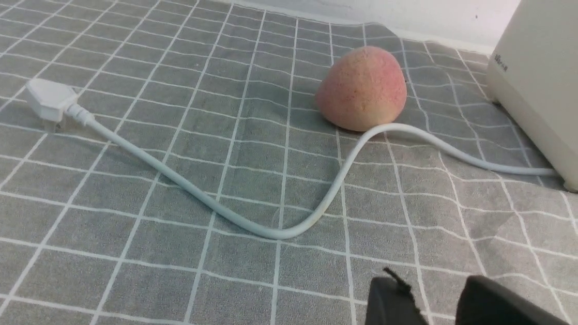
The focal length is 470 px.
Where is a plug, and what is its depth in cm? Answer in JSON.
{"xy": [47, 98], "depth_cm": 34.0}
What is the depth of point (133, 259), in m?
0.265
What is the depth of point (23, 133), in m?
0.329
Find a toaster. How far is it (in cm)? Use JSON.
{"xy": [536, 78], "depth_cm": 46.2}
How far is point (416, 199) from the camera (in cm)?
37.9
